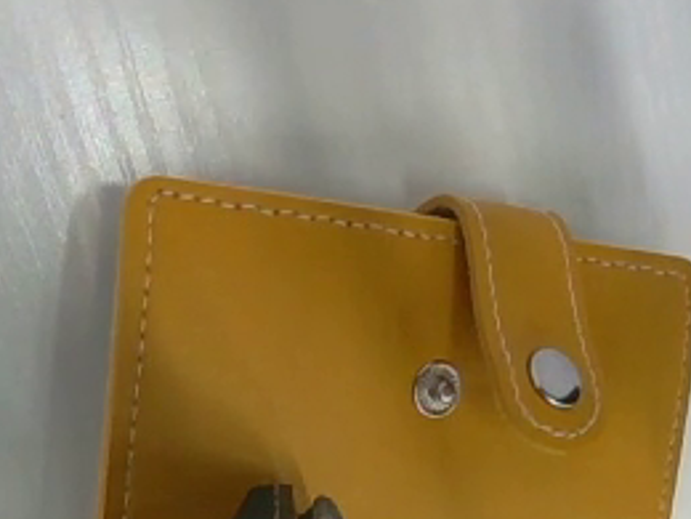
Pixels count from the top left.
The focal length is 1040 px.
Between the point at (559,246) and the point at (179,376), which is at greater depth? point at (559,246)
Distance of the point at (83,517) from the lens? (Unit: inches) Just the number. 5.8
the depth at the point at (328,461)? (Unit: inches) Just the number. 6.0
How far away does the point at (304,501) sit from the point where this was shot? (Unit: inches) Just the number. 5.9
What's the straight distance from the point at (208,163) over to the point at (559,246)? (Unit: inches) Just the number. 2.2
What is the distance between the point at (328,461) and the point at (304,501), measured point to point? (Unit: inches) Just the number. 0.3
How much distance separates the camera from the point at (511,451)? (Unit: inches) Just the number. 6.6
